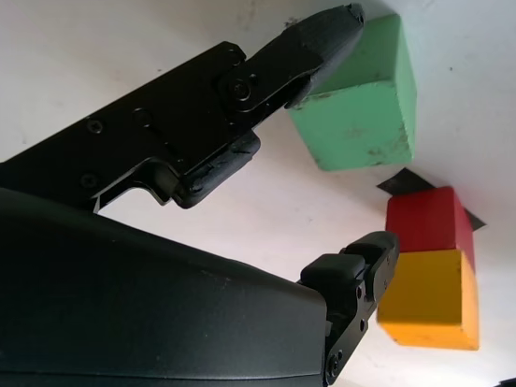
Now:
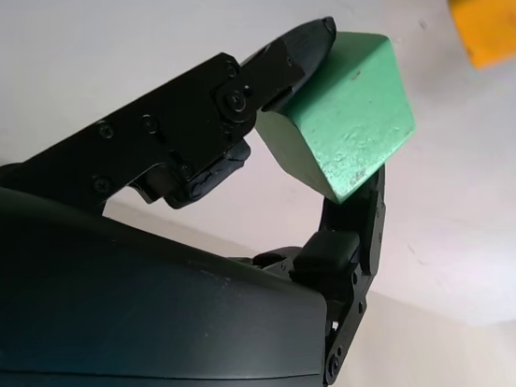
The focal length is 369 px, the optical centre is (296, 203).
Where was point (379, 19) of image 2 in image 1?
[335, 228]
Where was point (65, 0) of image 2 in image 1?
hidden
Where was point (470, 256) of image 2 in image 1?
[419, 369]
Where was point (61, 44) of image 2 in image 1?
hidden
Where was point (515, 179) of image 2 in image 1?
hidden
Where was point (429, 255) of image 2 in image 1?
[381, 362]
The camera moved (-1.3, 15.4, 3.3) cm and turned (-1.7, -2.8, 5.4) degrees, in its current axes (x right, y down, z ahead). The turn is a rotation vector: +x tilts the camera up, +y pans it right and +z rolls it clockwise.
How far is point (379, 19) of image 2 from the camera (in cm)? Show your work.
In image 1: (335, 228)
Lens distortion: small
Without the rotation = (335, 228) rotated by (1.7, 2.8, -5.4) degrees = (355, 213)
Parallax in y = 213 − 19 = 194 px
Pixels from centre = 213 − 203 = 10 px
Depth = (focal length × move down − pixels from centre × move ahead) / parallax = (369 × 15.4 − 10 × 3.3) / 194 = (5682.6 − 33) / 194 = 5649.6 / 194 = 29.1 cm
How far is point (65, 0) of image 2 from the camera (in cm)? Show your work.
In image 1: hidden, so can't triangulate
Depth by eye ≈ 31.9 cm
